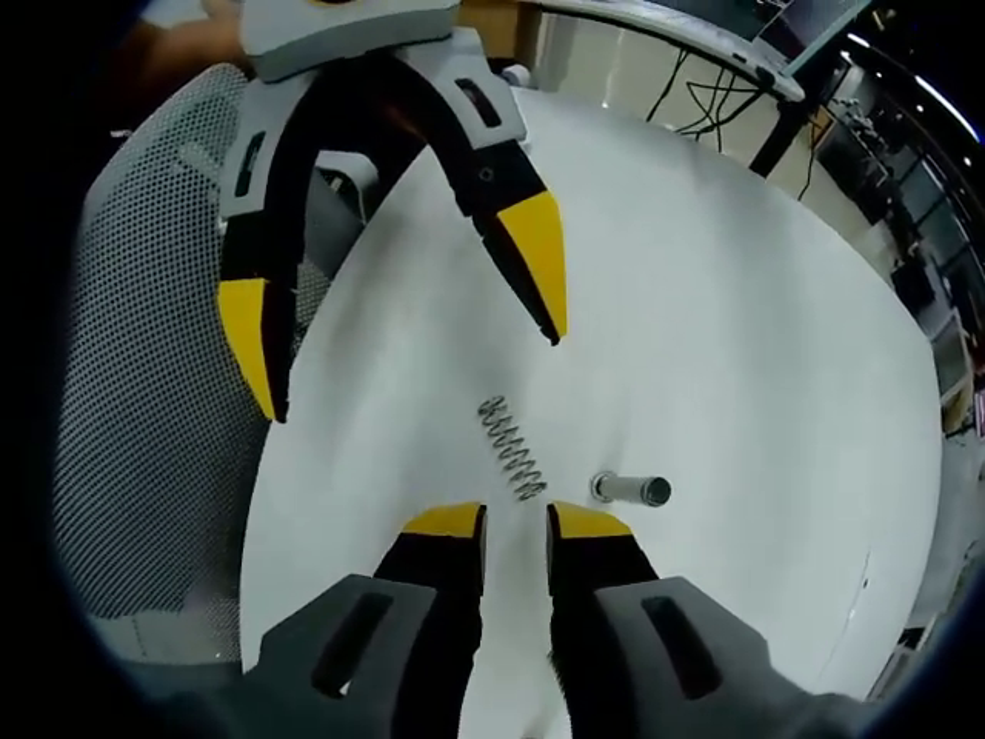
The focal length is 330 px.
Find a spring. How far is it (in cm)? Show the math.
Pixel: (494, 411)
Opposite edges: (487, 401), (533, 495)
Span in pixels = sqrt((533 - 487)^2 + (495 - 401)^2) = 105 px
True span ≈ 5.4 cm
Distance from the camera = focal length * true span / span in pixels = 330 * 5.4 / 105 = 17.0 cm
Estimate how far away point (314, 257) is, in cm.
19.4
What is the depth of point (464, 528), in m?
0.088
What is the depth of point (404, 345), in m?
0.179
